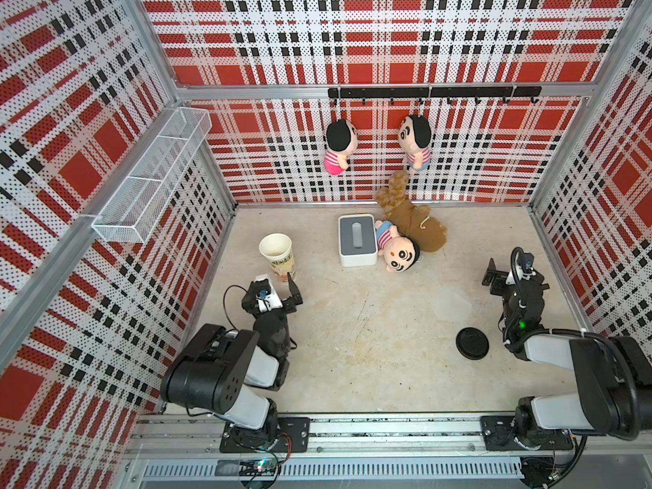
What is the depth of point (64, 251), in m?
0.569
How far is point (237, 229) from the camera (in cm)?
119.1
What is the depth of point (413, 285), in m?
1.018
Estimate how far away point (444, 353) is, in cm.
88.2
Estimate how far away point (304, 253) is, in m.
1.109
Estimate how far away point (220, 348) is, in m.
0.535
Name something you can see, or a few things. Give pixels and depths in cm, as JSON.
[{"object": "pink hanging plush doll", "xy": [341, 137], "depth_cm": 95.9}, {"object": "blue striped hanging plush doll", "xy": [414, 133], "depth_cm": 93.5}, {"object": "brown plush teddy bear", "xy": [411, 219], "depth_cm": 103.5}]
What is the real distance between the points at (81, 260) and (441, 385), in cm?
84.7
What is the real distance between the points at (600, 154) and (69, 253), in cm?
128.5
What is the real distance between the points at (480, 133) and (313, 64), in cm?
56.4
